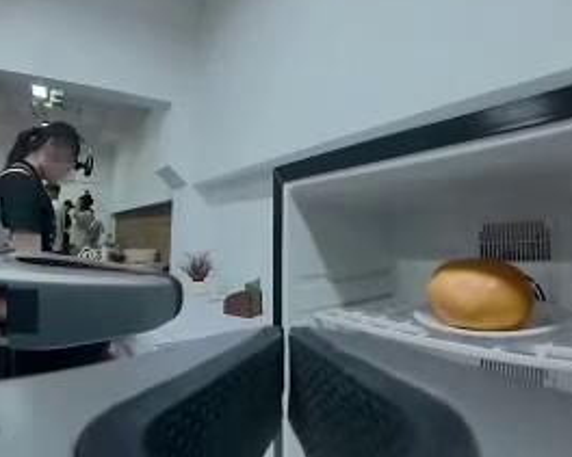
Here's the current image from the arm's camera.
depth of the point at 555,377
roughly 31.7 cm
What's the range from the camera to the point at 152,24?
roughly 213.4 cm
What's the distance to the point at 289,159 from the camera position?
roughly 140.4 cm
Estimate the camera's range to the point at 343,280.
roughly 43.4 cm
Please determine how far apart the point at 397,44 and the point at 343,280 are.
roughly 87.4 cm
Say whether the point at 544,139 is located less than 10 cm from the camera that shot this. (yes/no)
no
